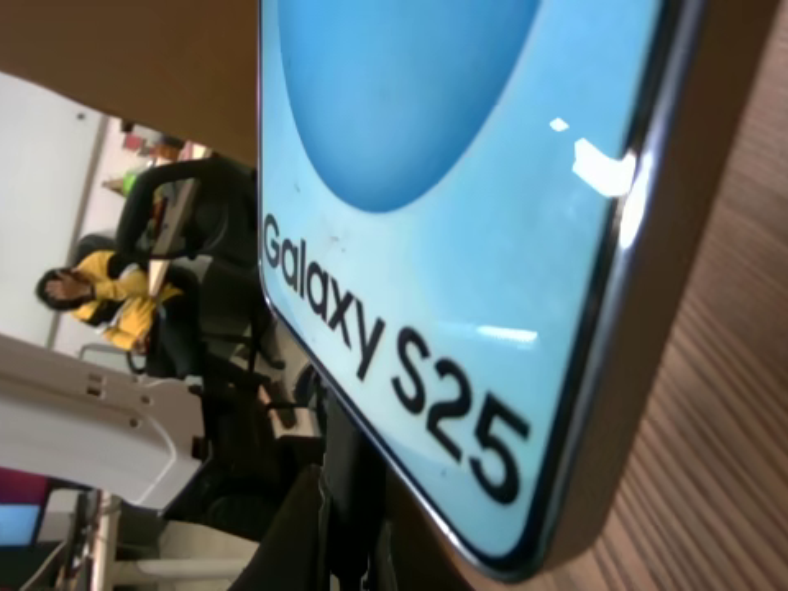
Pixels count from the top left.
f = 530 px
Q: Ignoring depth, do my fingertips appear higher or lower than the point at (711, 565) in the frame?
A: higher
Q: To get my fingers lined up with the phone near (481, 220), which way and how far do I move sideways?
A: right by 1.1 centimeters
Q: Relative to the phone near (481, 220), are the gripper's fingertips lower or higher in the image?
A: lower
